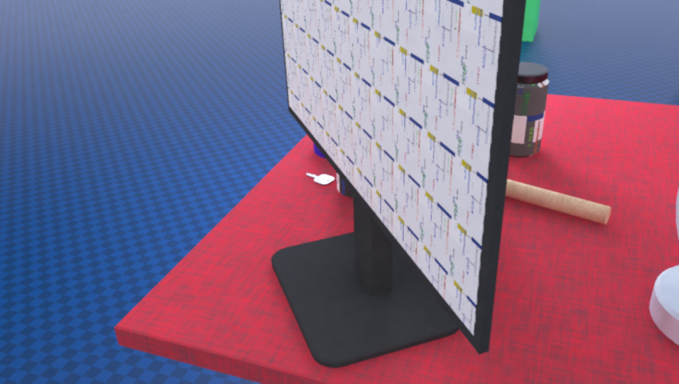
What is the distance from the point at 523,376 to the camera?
24.05 inches

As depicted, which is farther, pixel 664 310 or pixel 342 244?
pixel 342 244

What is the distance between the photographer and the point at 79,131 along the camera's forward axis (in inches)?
108.11

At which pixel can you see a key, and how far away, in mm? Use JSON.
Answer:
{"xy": [322, 179], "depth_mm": 977}

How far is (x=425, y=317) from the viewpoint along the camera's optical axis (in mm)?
677

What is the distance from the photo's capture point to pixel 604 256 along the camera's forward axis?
2.552 ft

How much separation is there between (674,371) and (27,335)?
150.7 cm

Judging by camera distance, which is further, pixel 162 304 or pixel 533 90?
pixel 533 90

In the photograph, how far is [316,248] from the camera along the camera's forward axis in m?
0.800

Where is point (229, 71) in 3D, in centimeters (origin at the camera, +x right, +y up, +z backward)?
(-60.2, 65.9, -340.0)

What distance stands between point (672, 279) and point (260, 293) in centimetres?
46.2

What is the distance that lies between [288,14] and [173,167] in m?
1.727

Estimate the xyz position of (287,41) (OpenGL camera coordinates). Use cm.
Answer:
(-6.8, 19.7, -81.2)

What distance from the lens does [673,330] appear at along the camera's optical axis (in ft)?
2.083

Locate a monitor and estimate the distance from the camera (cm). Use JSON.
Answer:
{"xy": [407, 162], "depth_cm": 51.0}

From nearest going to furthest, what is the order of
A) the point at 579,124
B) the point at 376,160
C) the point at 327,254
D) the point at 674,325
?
the point at 376,160
the point at 674,325
the point at 327,254
the point at 579,124

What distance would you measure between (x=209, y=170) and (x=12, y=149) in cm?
91.7

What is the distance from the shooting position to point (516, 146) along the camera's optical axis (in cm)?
101.0

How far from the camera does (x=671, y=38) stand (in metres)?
3.630
